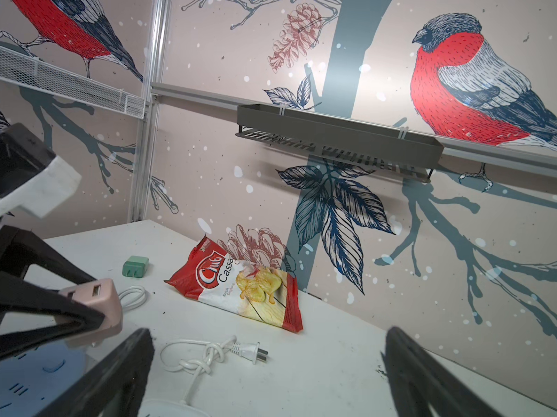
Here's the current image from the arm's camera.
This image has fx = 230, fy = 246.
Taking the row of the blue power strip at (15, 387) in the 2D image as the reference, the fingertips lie above it.
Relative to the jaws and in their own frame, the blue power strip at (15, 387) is 26 centimeters to the left, 18 centimeters down and 8 centimeters forward.
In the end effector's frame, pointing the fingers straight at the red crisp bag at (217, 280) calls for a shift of 11 centimeters to the left and 28 centimeters down.
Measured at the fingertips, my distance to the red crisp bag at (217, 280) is 44 centimeters.
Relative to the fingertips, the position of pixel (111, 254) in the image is higher.
